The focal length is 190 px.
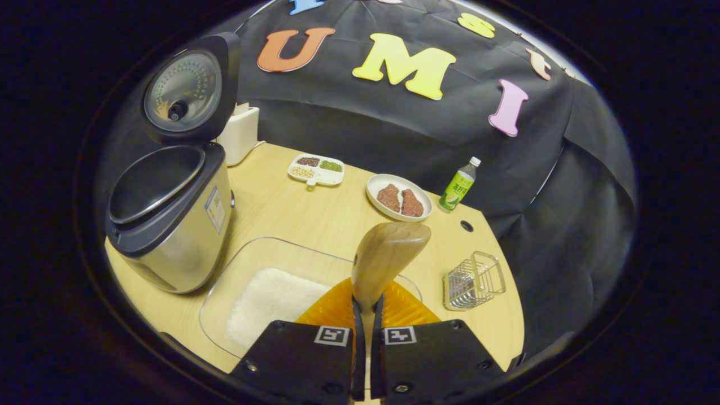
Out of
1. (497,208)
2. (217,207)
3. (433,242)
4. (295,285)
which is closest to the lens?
(217,207)

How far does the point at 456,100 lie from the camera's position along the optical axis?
54.6 centimetres

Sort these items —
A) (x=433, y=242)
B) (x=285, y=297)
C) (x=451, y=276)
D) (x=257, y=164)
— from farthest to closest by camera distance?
(x=257, y=164) → (x=433, y=242) → (x=451, y=276) → (x=285, y=297)

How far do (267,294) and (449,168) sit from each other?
2.586 ft

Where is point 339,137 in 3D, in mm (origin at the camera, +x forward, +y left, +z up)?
(687, 82, 296)

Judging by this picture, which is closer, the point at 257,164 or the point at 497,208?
the point at 257,164

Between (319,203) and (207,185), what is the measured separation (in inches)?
11.23

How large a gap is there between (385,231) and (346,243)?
285 millimetres

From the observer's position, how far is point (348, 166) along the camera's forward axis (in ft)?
2.039

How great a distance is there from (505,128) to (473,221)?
513 mm

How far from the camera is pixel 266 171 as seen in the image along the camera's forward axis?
1.544ft

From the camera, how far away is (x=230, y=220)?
0.303 m

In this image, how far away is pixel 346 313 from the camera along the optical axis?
0.279 ft

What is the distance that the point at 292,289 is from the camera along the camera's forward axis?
0.231 m

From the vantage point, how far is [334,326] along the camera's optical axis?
0.072 meters

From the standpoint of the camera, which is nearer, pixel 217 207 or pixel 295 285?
pixel 217 207

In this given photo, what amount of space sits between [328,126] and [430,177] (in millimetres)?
492

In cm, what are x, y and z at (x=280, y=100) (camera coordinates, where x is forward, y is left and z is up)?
(58.6, 32.5, 47.5)

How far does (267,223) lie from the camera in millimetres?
331

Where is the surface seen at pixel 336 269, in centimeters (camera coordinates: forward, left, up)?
(29.5, 4.0, -13.2)

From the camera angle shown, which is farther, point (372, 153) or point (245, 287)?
point (372, 153)

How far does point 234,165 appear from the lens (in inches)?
17.73

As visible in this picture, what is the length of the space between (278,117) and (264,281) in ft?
2.322
